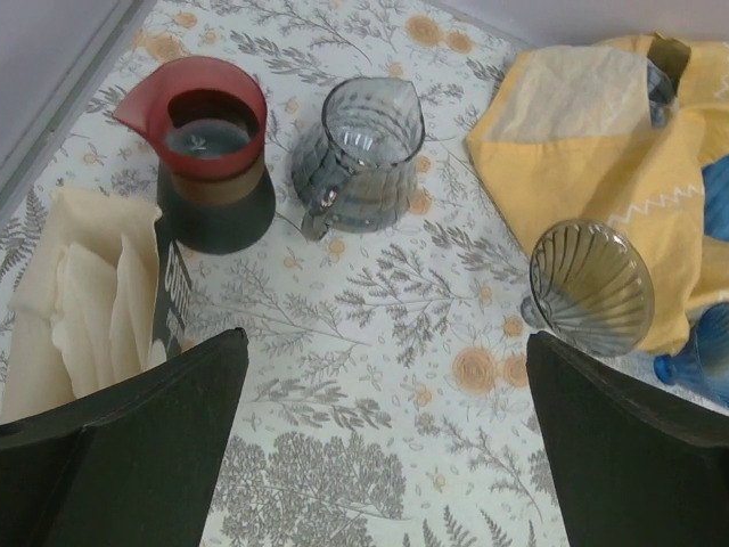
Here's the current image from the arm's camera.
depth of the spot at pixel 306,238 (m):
0.381
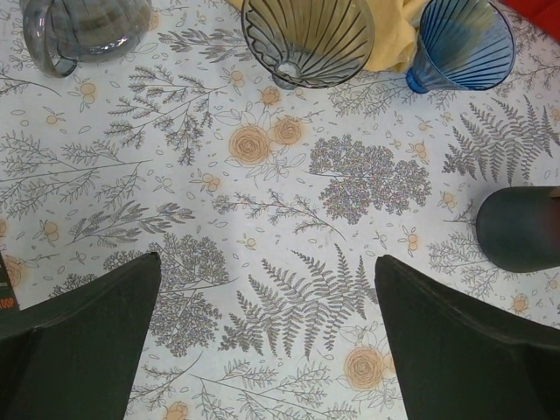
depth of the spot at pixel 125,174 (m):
0.338
